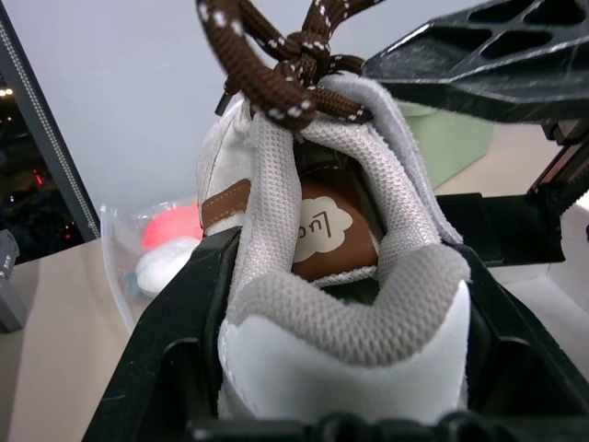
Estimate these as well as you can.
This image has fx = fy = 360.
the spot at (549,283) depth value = 0.317 metres
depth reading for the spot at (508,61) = 0.068 metres
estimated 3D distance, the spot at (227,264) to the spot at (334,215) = 0.026 metres
